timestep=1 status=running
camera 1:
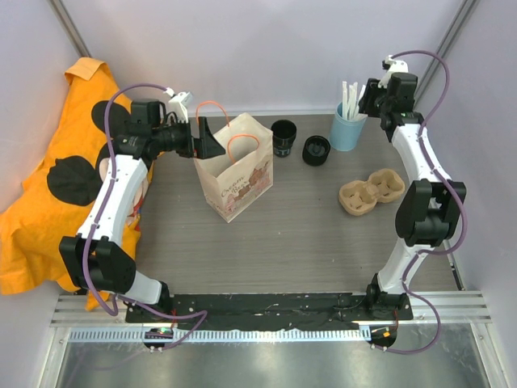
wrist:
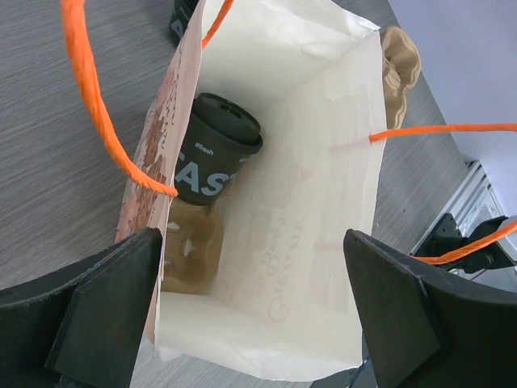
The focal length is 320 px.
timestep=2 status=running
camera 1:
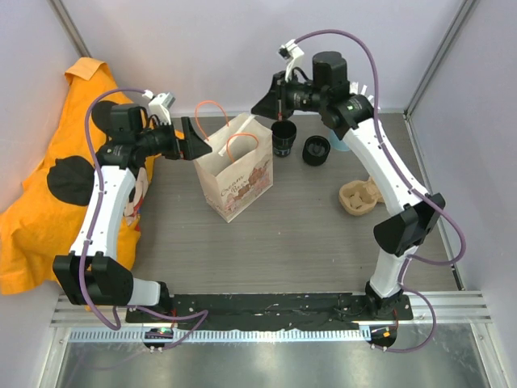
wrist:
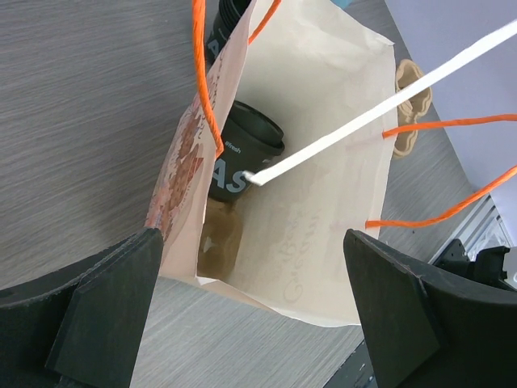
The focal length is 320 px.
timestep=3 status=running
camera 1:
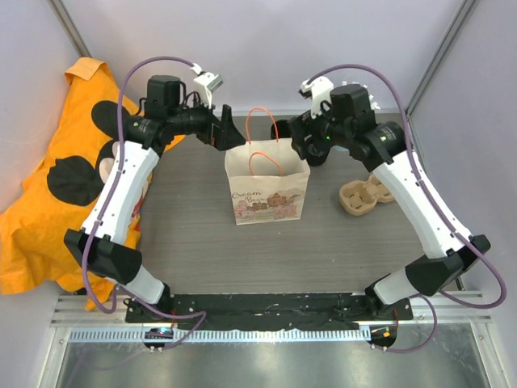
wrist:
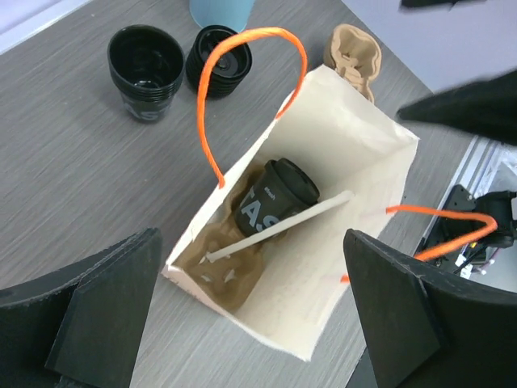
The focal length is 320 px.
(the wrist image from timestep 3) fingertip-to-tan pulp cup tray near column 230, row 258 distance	12.6 in
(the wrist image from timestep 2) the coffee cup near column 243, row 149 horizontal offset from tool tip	Left: 0.5 in
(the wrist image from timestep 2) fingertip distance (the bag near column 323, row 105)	8.2 in
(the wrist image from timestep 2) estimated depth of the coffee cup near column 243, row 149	13.2 in
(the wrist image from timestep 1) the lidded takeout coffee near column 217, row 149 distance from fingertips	6.5 in
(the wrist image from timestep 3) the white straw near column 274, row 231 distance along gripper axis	5.3 in
